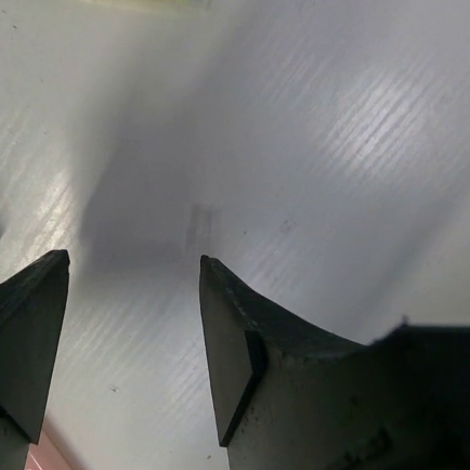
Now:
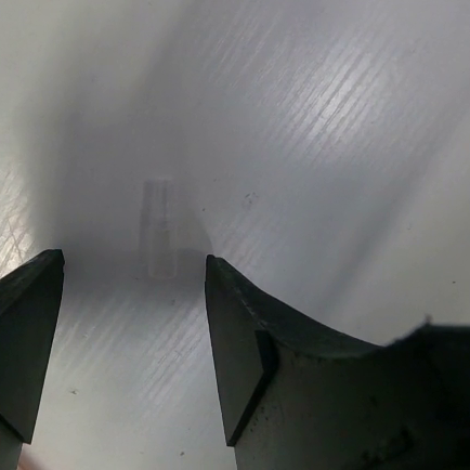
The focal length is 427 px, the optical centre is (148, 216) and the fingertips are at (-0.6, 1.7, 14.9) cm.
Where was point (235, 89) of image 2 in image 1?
[280, 125]
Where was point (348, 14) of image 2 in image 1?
[389, 63]
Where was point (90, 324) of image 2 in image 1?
[134, 329]
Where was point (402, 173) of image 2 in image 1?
[433, 211]
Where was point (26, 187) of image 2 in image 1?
[85, 202]
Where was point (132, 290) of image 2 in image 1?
[172, 301]
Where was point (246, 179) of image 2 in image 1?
[285, 207]
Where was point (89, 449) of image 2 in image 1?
[124, 446]
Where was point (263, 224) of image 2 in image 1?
[299, 250]
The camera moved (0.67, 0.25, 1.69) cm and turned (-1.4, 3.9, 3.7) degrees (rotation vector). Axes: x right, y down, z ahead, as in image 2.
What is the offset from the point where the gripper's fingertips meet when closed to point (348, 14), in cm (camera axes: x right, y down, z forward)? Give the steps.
In image 1: (389, 63)
Lens distortion: small
Without the rotation = (389, 63) rotated by (1.4, -3.9, -3.7) degrees = (344, 43)
Parallax in y = 43 - 14 = 29 px
Pixels from centre = 43 - 216 = -173 px
Depth = (focal length * move down - pixels from centre * move ahead) / parallax = (427 * 0.25 - (-173) * 1.69) / 29 = (106.75 - (-292.37)) / 29 = 399.12 / 29 = 13.8 cm
Right of the camera = (x - centre x) * depth / focal length = (348 - 148) * 13.8 / 427 = 6.5 cm
Down from the camera = (y - centre y) * depth / focal length = (14 - 216) * 13.8 / 427 = -6.5 cm
From the fingertips = (right, down, depth) - fingertips = (6.5, -6.5, 13.8) - (-0.6, 1.7, 14.9) = (7.1, -8.2, -1.1) cm
Between the fingers? no
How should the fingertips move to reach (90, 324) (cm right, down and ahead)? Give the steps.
In image 1: (134, 329)
Lens distortion: small
Without the rotation = (134, 329) rotated by (1.4, -3.9, -3.7) degrees = (112, 320)
Parallax in x = 112 - 90 = 22 px
Pixels from centre = 112 - 148 = -36 px
Depth = (focal length * move right - pixels from centre * move ahead) / parallax = (427 * 0.67 - (-36) * 1.69) / 22 = (286.09 - (-60.84)) / 22 = 346.93 / 22 = 15.8 cm
Right of the camera = (x - centre x) * depth / focal length = (90 - 148) * 15.8 / 427 = -2.1 cm
Down from the camera = (y - centre y) * depth / focal length = (324 - 216) * 15.8 / 427 = 4.0 cm
From the fingertips = (right, down, depth) - fingertips = (-2.1, 4.0, 15.8) - (-0.6, 1.7, 14.9) = (-1.5, 2.3, 0.9) cm
Between the fingers? no
